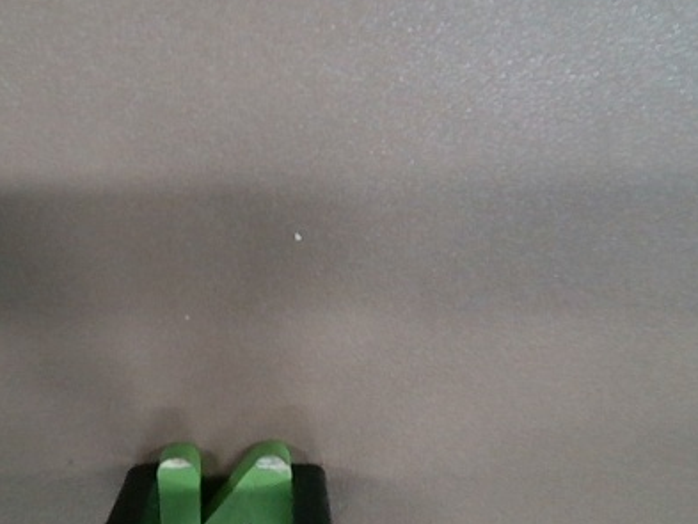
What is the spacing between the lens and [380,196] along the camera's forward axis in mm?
149

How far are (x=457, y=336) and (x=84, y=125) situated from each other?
0.093 metres

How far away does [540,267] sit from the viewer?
0.156 m

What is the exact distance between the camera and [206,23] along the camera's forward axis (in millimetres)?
140

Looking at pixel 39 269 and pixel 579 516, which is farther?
pixel 579 516

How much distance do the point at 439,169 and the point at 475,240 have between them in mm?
17

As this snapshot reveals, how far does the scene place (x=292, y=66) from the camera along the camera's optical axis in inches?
5.62

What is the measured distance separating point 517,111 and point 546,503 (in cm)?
9.0

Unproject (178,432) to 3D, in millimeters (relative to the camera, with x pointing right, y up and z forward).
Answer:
(-39, -39, 154)

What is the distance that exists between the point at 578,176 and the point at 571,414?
2.12 inches

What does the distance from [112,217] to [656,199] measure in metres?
0.118

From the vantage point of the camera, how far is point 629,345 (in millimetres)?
161

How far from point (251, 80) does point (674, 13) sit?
0.292 feet

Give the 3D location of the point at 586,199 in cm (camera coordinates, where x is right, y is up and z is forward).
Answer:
(5.1, 1.3, 15.4)

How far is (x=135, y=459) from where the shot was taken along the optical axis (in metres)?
0.154

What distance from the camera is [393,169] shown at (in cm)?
14.9

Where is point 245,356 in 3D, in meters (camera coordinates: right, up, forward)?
(-0.023, -0.021, 0.152)

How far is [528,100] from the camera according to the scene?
14.9 cm

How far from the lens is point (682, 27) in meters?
0.150
